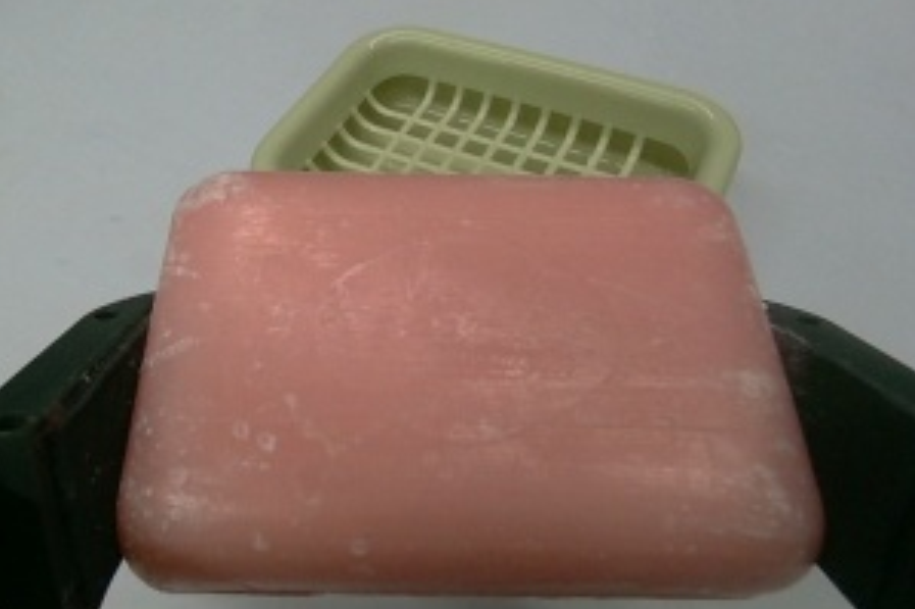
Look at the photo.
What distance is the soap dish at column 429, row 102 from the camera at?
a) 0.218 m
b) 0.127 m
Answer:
a
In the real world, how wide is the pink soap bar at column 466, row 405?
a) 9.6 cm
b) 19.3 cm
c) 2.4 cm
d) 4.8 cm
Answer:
d
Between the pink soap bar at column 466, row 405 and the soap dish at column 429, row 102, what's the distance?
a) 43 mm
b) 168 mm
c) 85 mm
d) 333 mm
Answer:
b
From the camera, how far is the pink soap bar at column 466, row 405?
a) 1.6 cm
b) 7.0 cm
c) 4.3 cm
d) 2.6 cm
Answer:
b
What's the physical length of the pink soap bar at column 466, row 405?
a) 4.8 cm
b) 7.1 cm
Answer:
b
